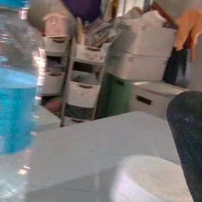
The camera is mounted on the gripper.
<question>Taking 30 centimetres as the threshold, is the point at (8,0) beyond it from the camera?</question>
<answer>No.</answer>
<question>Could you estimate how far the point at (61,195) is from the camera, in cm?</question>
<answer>30.0 centimetres.</answer>
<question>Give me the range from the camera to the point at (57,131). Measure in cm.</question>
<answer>45.2 centimetres.</answer>
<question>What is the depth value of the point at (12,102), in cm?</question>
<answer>17.4 centimetres.</answer>
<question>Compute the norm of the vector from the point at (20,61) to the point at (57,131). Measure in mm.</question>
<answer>289 millimetres.</answer>
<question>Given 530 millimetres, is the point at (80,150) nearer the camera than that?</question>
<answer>Yes.</answer>
